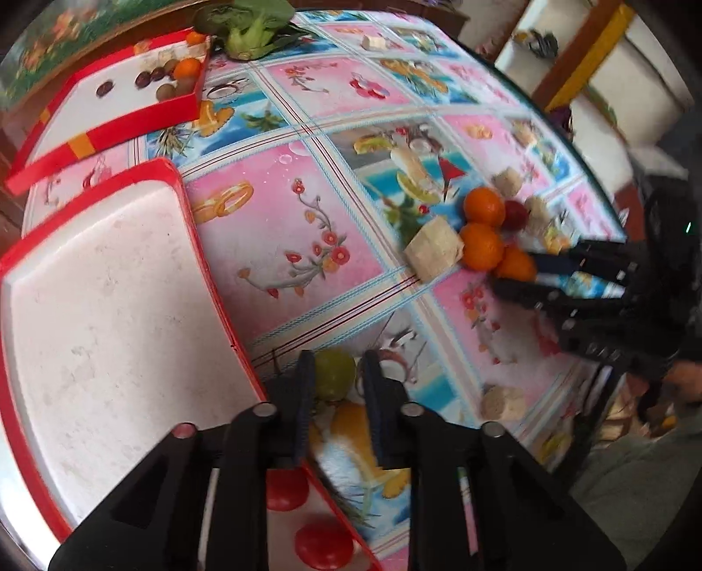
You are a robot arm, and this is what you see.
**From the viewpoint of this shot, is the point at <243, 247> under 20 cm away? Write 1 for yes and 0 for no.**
1

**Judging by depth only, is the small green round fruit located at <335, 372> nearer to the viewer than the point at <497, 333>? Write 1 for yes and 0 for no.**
1

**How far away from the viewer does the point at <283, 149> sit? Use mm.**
188 mm

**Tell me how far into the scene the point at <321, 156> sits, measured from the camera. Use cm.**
19.2 cm

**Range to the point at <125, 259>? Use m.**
0.137 m

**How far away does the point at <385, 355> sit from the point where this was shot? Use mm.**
154 mm

